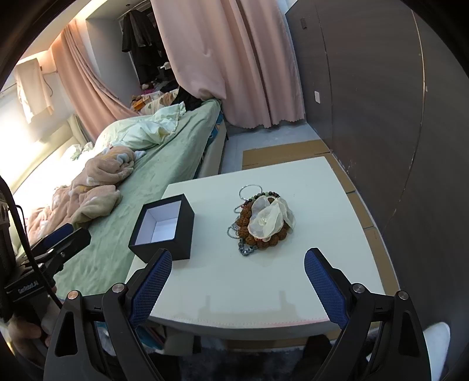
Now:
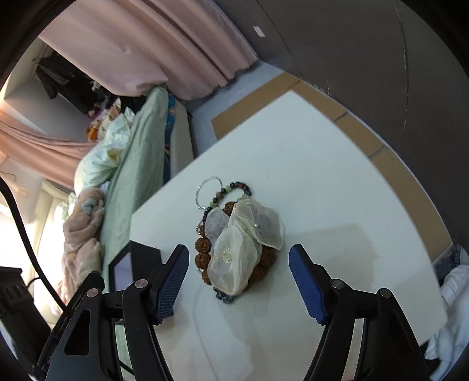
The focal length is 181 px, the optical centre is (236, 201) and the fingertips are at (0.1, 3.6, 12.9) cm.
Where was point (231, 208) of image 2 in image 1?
[272, 200]
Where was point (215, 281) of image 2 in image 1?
[252, 231]
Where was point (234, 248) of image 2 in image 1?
[269, 218]
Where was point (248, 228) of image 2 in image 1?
[282, 210]
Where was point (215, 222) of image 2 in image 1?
[261, 202]
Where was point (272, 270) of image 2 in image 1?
[281, 242]
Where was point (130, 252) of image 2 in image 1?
[181, 201]
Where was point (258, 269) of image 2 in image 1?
[276, 236]
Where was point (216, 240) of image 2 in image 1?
[258, 212]
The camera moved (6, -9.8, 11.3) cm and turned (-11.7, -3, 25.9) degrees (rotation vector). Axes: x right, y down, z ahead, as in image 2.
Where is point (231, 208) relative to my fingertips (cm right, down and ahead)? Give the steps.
In image 1: (272, 200)
Lens distortion: small
With the camera's turn undone = (272, 200) rotated by (11.7, 3, -25.9) degrees = (270, 145)
Shift in y = 145 - 208 = -63 px
Pixels from centre = 145 - 201 = -56 px
Depth = (focal length * move down - pixels from centre * move ahead) / shift = (181 * (-9.8) - (-56) * 11.3) / (-63) = (-1773.8 - (-632.8)) / (-63) = -1141 / (-63) = 18.1 cm
Right of the camera = (x - centre x) * depth / focal length = (231 - 236) * 18.1 / 181 = -0.5 cm
Down from the camera = (y - centre y) * depth / focal length = (208 - 201) * 18.1 / 181 = 0.7 cm
Offset = (right, down, depth) - fingertips = (-0.5, 0.7, 18.1) - (0.1, 3.6, 12.9) = (-0.6, -2.9, 5.2) cm
Between the fingers? no
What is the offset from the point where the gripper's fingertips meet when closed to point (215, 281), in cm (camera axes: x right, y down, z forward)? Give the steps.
In image 1: (252, 231)
Lens distortion: small
With the camera's turn undone = (252, 231) rotated by (11.7, 3, -25.9) degrees = (264, 183)
Shift in y = 183 - 281 = -98 px
Pixels from centre = 183 - 201 = -18 px
Depth = (focal length * move down - pixels from centre * move ahead) / shift = (181 * (-9.8) - (-18) * 11.3) / (-98) = (-1773.8 - (-203.4)) / (-98) = -1570.4 / (-98) = 16.0 cm
Right of the camera ~ -2.1 cm
Down from the camera ~ 7.6 cm
Offset = (right, down, depth) - fingertips = (-2.1, 7.6, 16.0) - (0.1, 3.6, 12.9) = (-2.2, 4.0, 3.1) cm
Between the fingers? no
